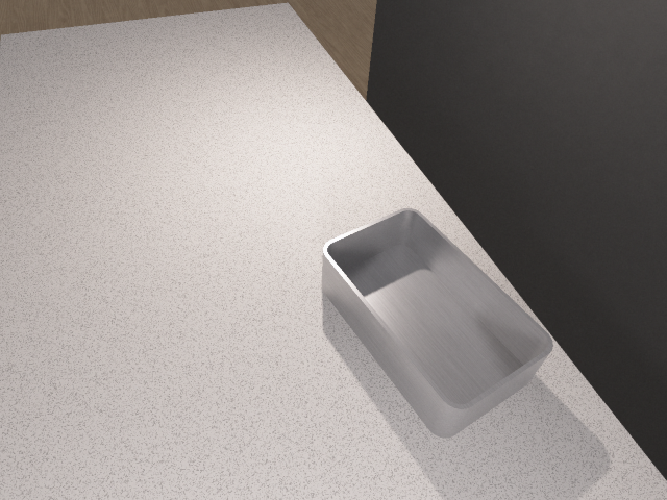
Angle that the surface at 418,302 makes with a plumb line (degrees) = 90
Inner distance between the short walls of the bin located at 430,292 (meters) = 0.30
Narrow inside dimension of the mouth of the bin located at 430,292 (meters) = 0.18
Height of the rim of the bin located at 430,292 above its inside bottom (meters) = 0.08
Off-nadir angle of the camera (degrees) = 42
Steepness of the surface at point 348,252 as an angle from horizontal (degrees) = 90
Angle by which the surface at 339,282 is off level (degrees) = 89
